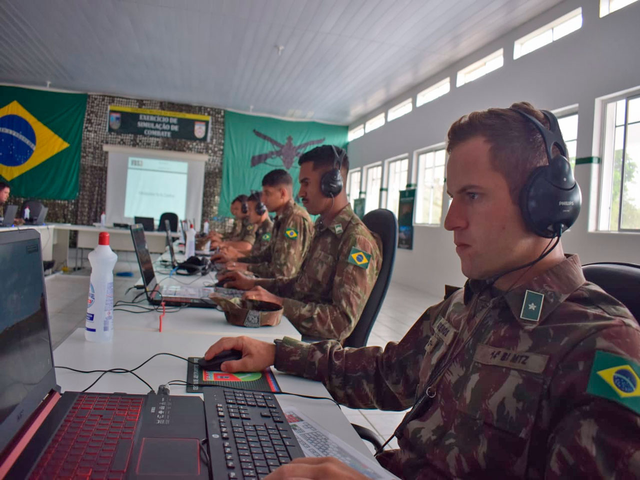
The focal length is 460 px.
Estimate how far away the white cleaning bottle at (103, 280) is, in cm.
119.9
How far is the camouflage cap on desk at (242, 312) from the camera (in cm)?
151.8
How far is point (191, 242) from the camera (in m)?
3.57
